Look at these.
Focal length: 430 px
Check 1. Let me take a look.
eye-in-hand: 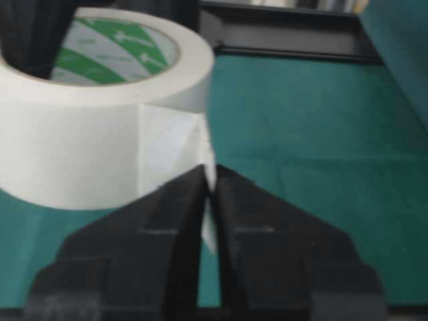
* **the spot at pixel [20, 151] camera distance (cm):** 15
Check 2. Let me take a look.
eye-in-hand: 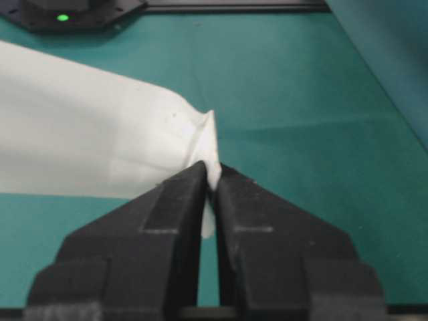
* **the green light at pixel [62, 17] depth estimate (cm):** 50
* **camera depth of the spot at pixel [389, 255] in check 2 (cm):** 33
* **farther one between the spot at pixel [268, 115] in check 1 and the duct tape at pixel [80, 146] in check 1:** spot at pixel [268, 115] in check 1
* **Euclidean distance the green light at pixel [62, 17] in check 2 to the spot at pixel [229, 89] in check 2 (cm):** 21
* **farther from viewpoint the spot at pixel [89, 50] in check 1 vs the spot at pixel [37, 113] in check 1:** spot at pixel [89, 50] in check 1
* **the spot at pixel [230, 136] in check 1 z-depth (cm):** 43
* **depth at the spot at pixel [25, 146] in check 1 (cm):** 15
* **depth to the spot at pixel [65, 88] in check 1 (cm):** 14
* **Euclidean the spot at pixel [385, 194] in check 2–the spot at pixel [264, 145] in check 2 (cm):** 11
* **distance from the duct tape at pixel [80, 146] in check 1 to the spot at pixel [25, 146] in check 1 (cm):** 2
